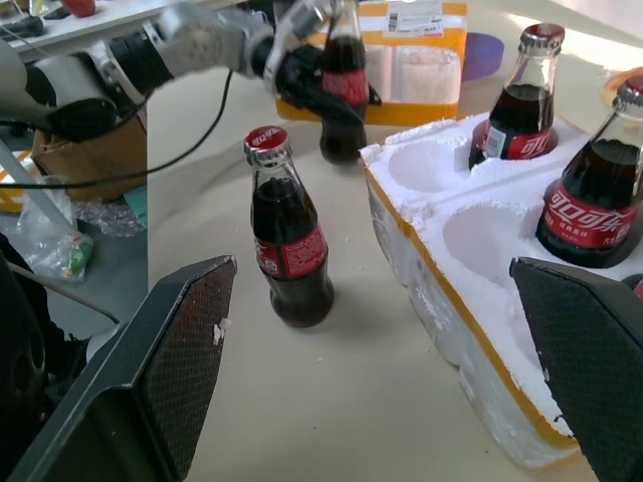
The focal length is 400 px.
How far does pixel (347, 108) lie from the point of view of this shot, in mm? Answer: Close to 422 mm.
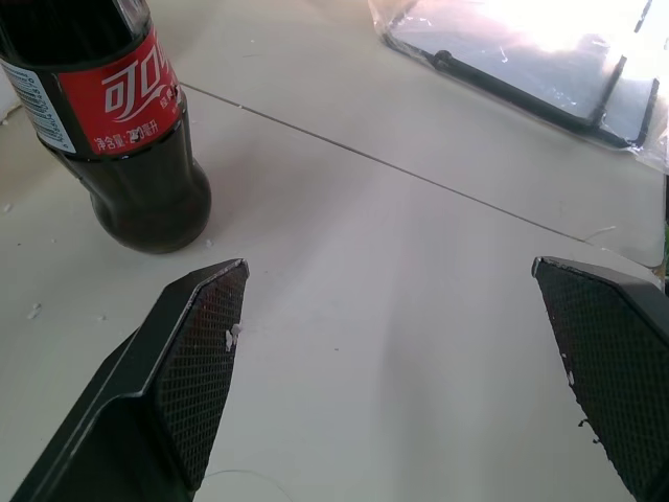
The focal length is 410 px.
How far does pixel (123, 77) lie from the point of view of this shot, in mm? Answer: Close to 136 mm.
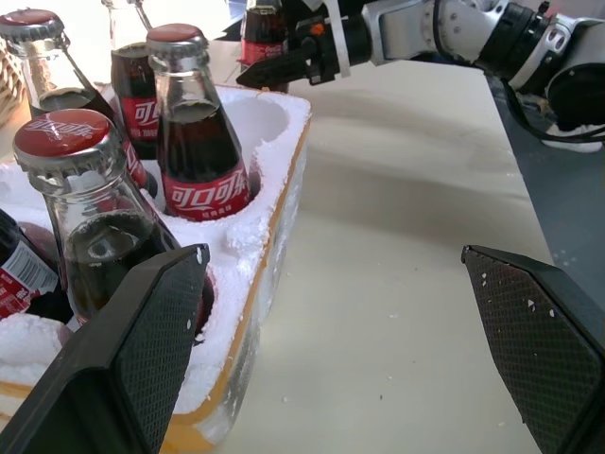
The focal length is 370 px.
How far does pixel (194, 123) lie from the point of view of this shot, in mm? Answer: Close to 188 mm.
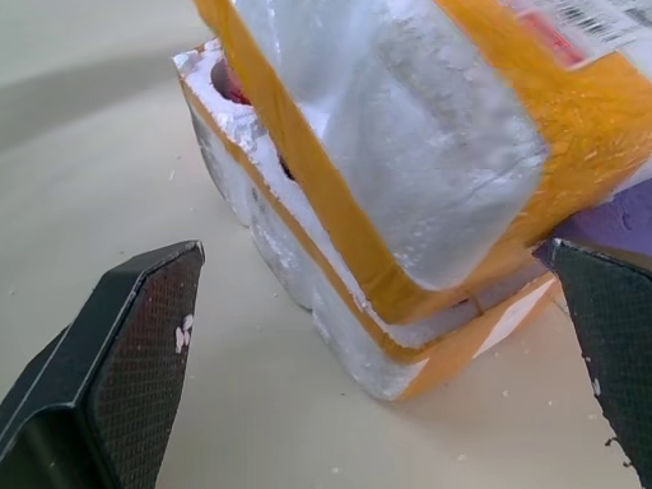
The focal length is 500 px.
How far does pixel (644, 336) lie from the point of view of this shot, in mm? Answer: Close to 75 mm.
